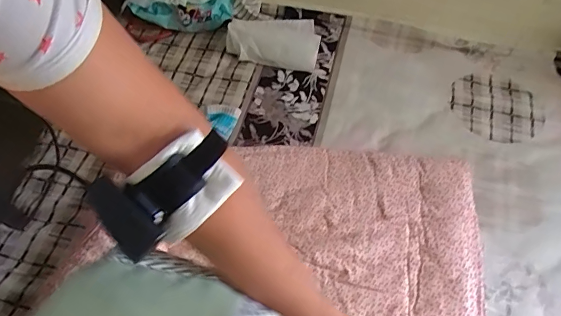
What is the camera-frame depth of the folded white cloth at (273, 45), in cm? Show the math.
Edge pixels: (226, 36), (319, 46)
Physical size parallel to the image plane ≈ 19.7 cm
Size in the image = √((319 - 226)² + (46 - 36)²) = 94 px
Focal length ≈ 420 px
Distance = focal length × physical size / size in the image = 420 × 19.7 / 94 = 88.0 cm
